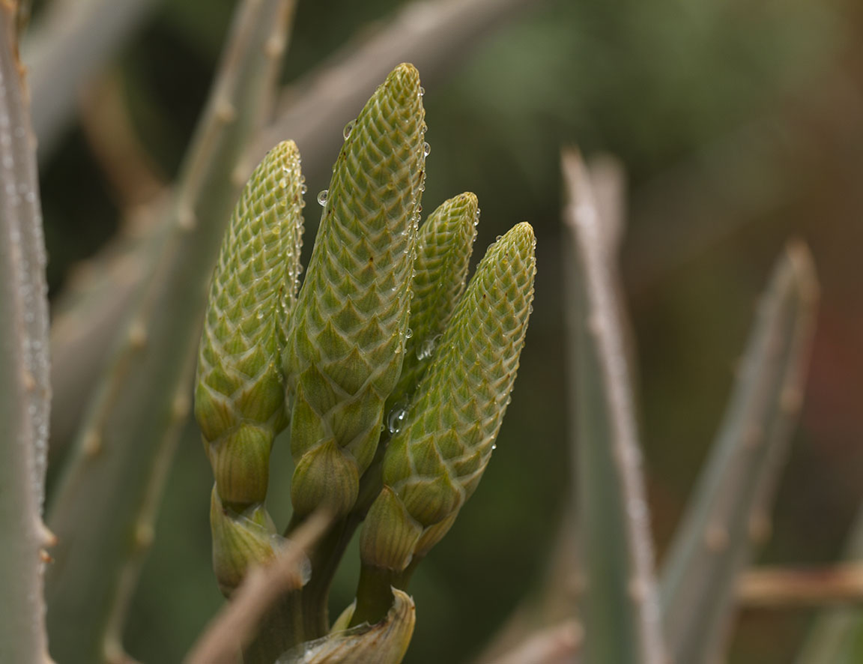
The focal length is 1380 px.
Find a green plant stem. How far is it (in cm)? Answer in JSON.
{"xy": [338, 549], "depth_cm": 27.4}
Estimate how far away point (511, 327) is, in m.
0.264
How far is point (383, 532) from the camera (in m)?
0.261
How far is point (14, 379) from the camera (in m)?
0.253
